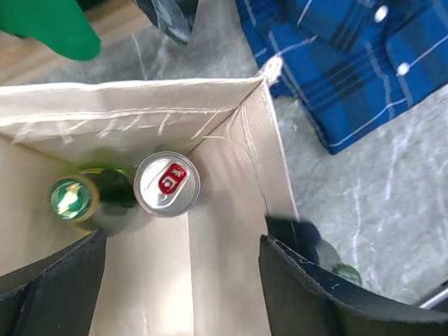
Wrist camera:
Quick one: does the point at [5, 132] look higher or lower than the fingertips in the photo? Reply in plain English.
In the photo, the point at [5, 132] appears higher than the fingertips.
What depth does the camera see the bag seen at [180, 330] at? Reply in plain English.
It's about 38.4 centimetres away.
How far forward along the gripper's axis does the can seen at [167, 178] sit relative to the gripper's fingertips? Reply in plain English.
The can seen at [167, 178]: 9.5 centimetres.
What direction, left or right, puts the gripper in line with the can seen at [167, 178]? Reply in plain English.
That's left.
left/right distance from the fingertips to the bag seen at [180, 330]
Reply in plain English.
1.2 centimetres left, more or less.
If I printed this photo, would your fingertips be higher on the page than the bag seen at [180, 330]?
Yes.
